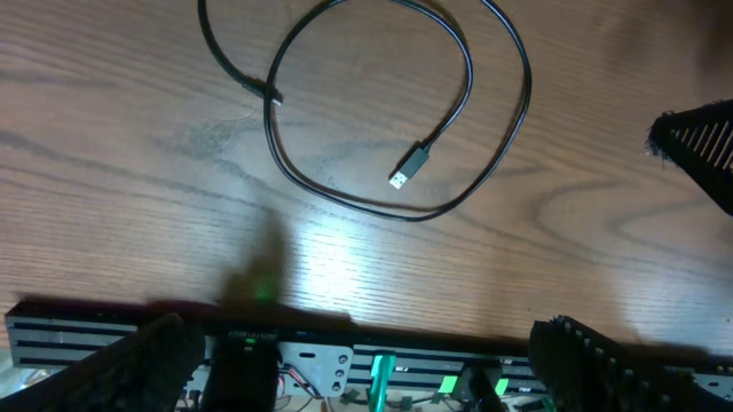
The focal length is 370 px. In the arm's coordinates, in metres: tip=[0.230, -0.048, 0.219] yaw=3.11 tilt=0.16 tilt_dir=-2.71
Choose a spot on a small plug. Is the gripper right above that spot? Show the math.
Small plug: at (414, 160)
Spot straight below the gripper: (327, 143)
Offset right in the picture ≈ 0.073 m
Offset up in the picture ≈ -0.015 m
Picture right, in the arm's axes = (cos(yaw), sin(yaw)) = (cos(3.11), sin(3.11)) = (-1.000, 0.032)
Picture up, in the arm's axes = (-sin(yaw), cos(yaw)) = (-0.032, -1.000)
Move = offset right × picture right + offset up × picture up = 0.073 × (-1.000, 0.032) + (-0.015) × (-0.032, -1.000) = (-0.073, 0.017) m
New position = tip + move = (0.230, -0.048) + (-0.073, 0.017) = (0.157, -0.031) m
Length of the move = √((-0.073)² + 0.017²) = 0.075 m
Lined up (within 0.02 m)? 0.075 ≥ 0.02, so no
